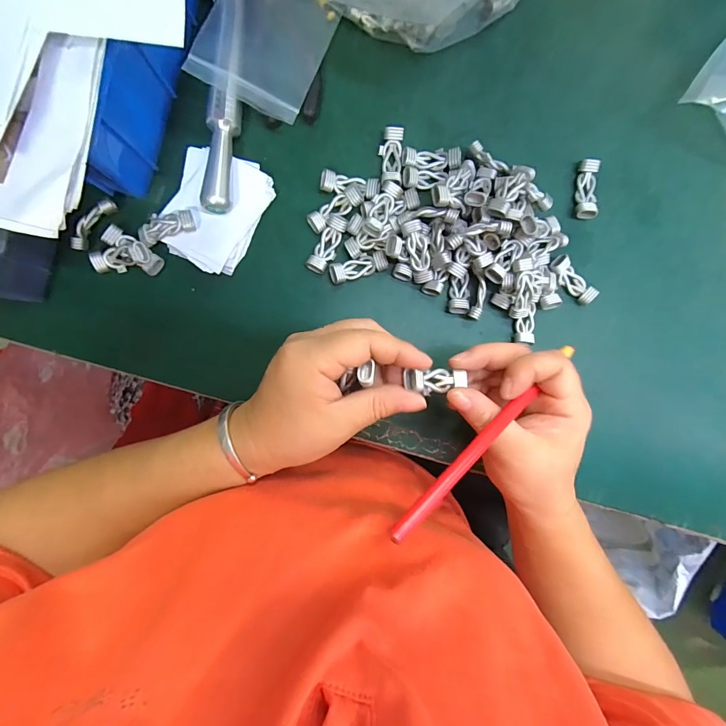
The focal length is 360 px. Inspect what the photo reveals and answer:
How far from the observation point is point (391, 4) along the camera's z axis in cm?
26.5

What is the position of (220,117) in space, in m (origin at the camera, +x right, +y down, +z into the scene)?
(-0.101, -0.174, 0.257)

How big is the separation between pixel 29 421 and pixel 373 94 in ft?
2.256

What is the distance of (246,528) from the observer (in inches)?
7.42

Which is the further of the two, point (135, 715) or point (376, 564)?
point (376, 564)

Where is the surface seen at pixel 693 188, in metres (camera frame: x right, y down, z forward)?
(0.269, -0.142, 0.295)

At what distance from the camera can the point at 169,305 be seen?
0.288 metres

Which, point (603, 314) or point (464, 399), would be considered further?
point (603, 314)

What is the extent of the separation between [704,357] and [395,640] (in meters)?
0.333

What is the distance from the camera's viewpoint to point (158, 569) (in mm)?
158

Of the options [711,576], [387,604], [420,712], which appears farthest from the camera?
[711,576]

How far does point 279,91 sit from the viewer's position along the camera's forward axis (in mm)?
264

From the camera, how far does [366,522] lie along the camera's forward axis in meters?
0.224

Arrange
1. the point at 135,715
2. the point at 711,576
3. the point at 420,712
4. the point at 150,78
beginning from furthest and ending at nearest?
1. the point at 711,576
2. the point at 150,78
3. the point at 420,712
4. the point at 135,715

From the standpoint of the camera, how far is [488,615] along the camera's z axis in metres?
0.187

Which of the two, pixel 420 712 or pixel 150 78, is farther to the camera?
pixel 150 78

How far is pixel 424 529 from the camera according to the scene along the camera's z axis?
9.27 inches

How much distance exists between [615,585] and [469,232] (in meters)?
0.264

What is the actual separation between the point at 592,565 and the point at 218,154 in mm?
386

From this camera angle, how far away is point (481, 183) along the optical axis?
281mm

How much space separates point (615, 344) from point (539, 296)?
0.262ft

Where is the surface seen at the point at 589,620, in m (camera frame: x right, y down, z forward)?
(0.152, 0.172, 0.242)

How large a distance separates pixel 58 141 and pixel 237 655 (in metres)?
0.257
